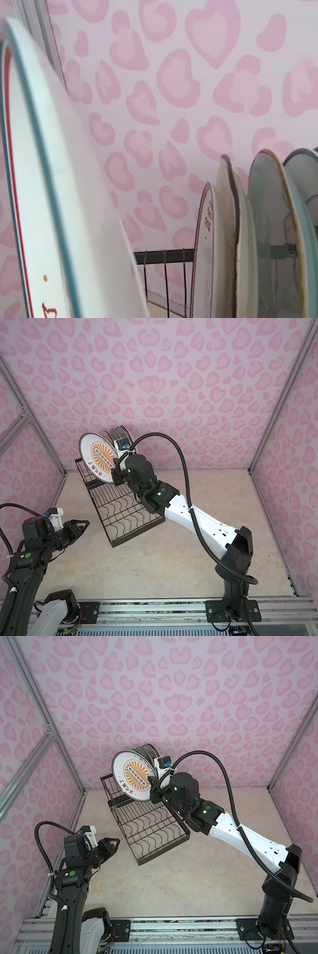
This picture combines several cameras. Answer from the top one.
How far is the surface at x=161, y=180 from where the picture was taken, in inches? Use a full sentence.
The camera sees the surface at x=161, y=180 at a depth of 23.6 inches.

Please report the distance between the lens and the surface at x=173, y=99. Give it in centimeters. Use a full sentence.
In camera coordinates, the surface at x=173, y=99 has a depth of 53.2 centimeters.

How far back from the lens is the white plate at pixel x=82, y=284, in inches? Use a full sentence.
Seen from the camera, the white plate at pixel x=82, y=284 lies at a depth of 2.5 inches.

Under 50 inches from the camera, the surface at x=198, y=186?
Yes

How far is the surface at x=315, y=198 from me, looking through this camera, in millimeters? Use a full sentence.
Measured from the camera, the surface at x=315, y=198 is 252 millimeters away.

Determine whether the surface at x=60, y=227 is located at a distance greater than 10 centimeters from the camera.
No

